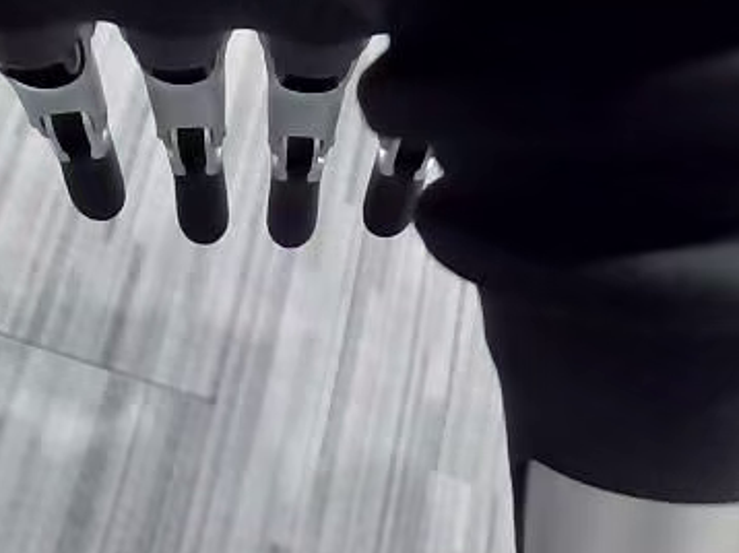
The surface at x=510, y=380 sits 3.4 inches from the camera.
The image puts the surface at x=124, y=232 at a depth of 25.0 inches.
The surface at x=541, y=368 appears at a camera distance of 3.0 inches.
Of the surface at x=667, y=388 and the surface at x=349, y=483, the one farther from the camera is the surface at x=349, y=483.
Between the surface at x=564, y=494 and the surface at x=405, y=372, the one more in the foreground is the surface at x=564, y=494.
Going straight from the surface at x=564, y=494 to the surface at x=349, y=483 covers 26.8 inches.
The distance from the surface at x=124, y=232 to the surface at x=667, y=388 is 25.0 inches.
